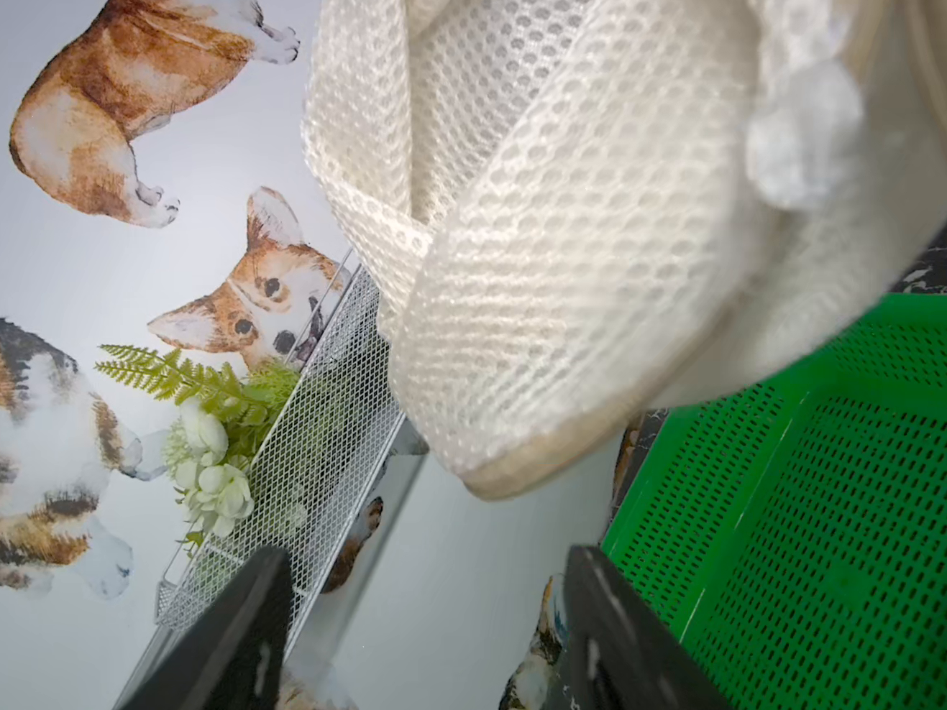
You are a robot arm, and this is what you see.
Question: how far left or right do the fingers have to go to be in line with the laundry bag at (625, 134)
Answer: Right 3.2 centimeters

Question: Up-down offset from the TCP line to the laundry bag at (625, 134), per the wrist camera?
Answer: Up 7.5 centimeters

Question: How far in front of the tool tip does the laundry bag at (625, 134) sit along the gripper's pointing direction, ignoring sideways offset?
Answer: 1.9 centimeters

